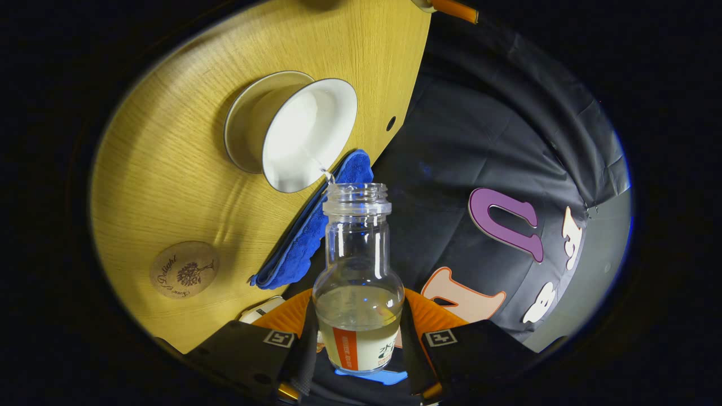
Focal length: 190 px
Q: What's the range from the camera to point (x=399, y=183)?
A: Roughly 54.4 centimetres.
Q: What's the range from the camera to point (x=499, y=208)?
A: Roughly 44.5 centimetres.
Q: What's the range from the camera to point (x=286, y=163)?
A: Roughly 13.1 centimetres.
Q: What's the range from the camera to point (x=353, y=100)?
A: Roughly 13.3 centimetres.
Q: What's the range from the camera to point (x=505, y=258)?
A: Roughly 43.2 centimetres.
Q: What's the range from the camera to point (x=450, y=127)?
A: Roughly 47.3 centimetres.
